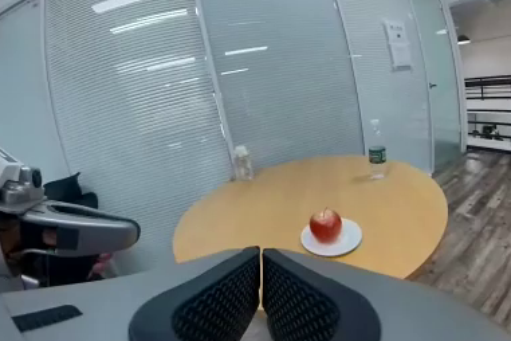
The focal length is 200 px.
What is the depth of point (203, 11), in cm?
111.4
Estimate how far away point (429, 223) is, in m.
0.399
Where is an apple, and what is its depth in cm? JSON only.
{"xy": [327, 222], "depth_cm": 43.3}
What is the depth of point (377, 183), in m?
0.685
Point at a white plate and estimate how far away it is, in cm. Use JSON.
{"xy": [348, 240], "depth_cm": 42.9}
